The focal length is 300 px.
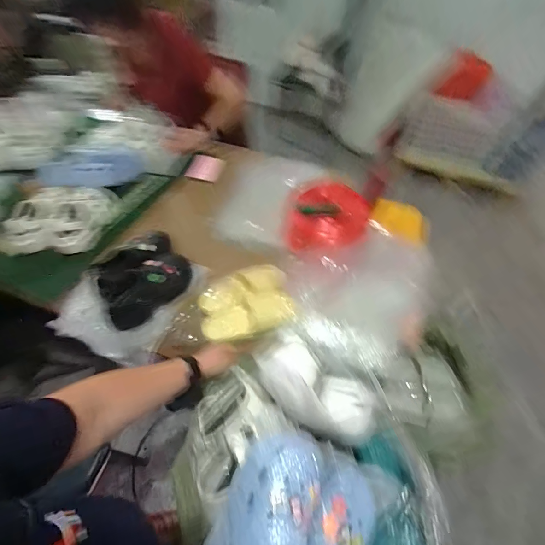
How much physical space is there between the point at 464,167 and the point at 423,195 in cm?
29.5

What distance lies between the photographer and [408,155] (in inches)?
85.63

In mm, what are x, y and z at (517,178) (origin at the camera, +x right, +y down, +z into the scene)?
(1576, -598, 1971)

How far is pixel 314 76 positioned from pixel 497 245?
169.9cm

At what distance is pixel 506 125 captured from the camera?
1873 mm

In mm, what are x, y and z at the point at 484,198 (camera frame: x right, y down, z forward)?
(1462, -503, 2102)

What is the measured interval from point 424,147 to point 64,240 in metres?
2.180

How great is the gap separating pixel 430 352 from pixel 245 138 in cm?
125.0

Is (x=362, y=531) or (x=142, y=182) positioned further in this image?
(x=142, y=182)

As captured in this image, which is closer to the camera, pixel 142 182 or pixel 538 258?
pixel 142 182

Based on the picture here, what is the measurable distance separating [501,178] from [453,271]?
0.681 meters

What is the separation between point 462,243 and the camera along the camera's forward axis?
2238mm

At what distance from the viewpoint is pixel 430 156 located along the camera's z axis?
6.968 ft

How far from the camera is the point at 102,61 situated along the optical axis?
71.69 inches

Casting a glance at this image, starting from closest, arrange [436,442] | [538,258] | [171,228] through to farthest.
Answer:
1. [436,442]
2. [171,228]
3. [538,258]

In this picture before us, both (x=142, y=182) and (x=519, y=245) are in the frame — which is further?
(x=519, y=245)

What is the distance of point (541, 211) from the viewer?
1.958 metres

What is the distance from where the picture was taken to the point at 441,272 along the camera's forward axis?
7.644ft

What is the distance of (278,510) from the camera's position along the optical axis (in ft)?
1.327

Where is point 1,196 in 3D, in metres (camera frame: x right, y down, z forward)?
(-0.953, -0.263, 1.102)

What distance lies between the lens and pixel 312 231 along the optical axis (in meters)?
0.922

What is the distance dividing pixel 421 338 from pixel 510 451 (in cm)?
59.7

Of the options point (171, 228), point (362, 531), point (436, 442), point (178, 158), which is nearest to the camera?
point (362, 531)
